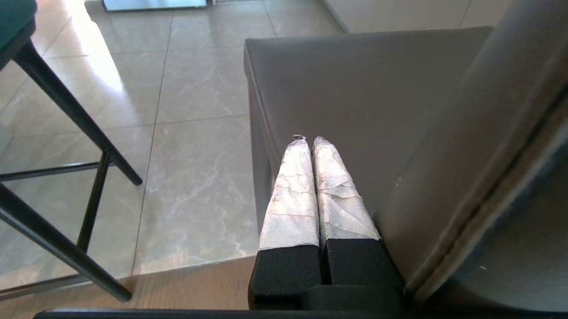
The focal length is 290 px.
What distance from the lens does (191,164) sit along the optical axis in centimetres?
101.0

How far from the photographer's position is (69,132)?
3.562ft

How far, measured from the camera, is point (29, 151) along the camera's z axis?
3.313ft

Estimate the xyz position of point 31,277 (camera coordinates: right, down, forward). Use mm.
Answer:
(-650, 290, 729)

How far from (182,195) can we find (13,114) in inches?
32.88

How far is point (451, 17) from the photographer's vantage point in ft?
2.625

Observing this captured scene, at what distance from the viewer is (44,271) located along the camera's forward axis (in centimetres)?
73.9

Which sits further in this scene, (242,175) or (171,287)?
(242,175)

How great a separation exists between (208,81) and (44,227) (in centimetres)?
98.3

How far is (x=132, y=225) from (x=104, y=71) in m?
0.910

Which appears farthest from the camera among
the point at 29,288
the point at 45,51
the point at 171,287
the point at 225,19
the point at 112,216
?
the point at 225,19

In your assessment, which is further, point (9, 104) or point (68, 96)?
point (9, 104)

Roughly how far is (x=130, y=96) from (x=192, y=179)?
0.575 metres

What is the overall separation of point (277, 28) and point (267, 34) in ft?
0.301

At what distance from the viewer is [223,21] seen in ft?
5.847

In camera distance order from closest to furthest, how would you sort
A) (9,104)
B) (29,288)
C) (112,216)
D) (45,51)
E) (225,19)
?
1. (29,288)
2. (112,216)
3. (9,104)
4. (45,51)
5. (225,19)

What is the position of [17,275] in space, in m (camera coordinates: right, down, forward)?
(-0.683, 0.286, 0.728)

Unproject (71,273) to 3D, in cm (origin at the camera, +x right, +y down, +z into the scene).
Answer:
(-55.6, 28.5, 74.1)

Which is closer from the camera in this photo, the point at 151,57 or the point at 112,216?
the point at 112,216

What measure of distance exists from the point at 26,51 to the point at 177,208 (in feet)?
1.699

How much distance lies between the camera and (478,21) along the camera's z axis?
0.727 m

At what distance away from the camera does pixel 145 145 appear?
1058 millimetres

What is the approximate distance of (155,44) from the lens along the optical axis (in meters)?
1.559
